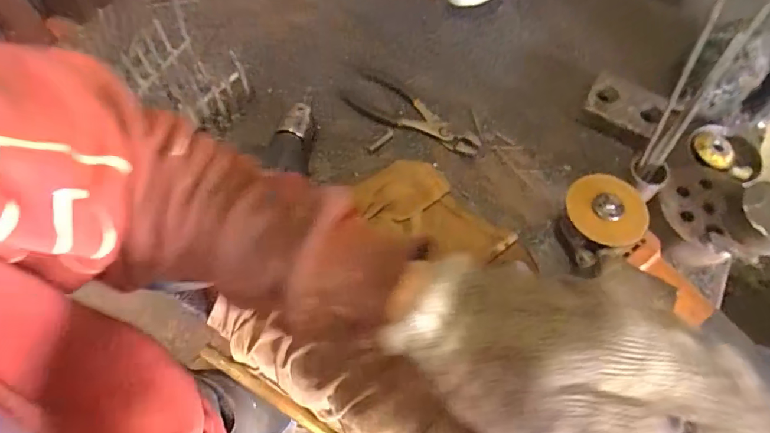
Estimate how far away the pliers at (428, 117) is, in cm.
60.0
